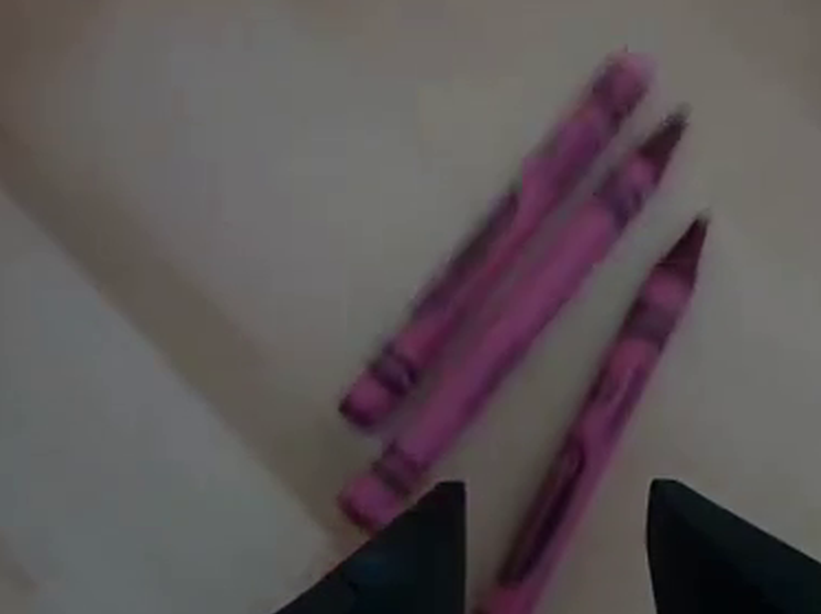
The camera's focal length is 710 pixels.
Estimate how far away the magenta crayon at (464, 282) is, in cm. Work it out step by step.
Real size: about 8.4 cm
Opposite edges: (353, 424), (640, 58)
Size in the image = sqrt((640 - 353)^2 + (424 - 58)^2) = 465 px
Distance = focal length * real size / size in the image = 710 * 8.4 / 465 = 12.8 cm
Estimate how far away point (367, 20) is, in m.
0.130
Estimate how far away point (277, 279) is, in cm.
13.0
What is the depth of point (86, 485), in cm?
13.1
